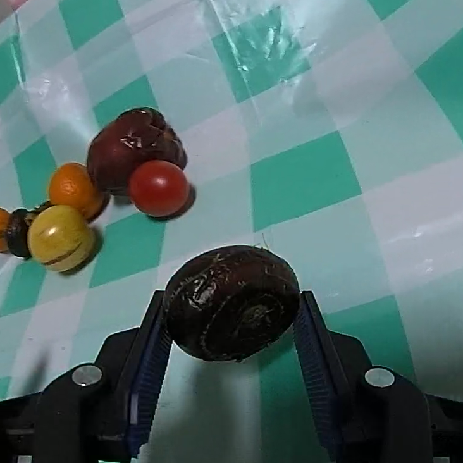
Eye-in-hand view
### 2 cm of clearance, enough for the dark brown round fruit at x=232, y=300? Yes or no?
No.

### Compute the depth of the red tomato in camera coordinates. Report lengths in centimeters.
Approximately 22.0 cm.

